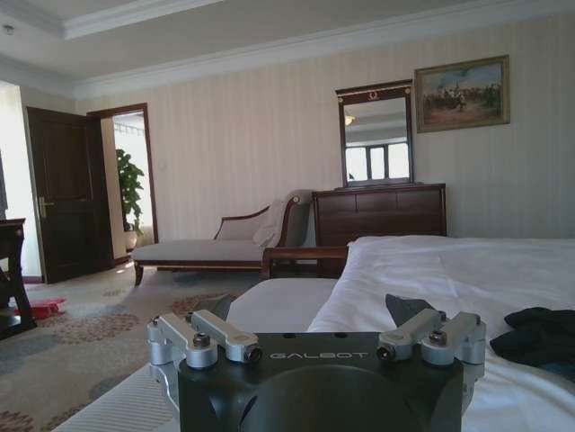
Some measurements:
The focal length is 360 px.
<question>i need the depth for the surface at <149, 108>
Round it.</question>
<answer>14 ft</answer>
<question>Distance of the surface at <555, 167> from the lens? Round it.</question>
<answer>10 ft</answer>
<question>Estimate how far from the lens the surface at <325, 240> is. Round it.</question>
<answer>11 ft</answer>
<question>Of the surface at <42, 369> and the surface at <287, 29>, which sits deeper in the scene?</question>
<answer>the surface at <287, 29></answer>
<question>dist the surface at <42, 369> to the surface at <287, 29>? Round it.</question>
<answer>11 ft</answer>
